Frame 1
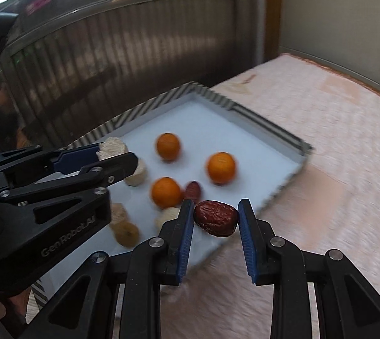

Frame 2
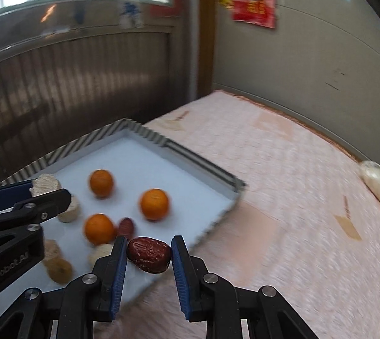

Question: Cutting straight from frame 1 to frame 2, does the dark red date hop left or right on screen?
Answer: left

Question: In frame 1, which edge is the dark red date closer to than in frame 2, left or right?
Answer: right

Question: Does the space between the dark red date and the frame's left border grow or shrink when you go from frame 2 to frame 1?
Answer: grow

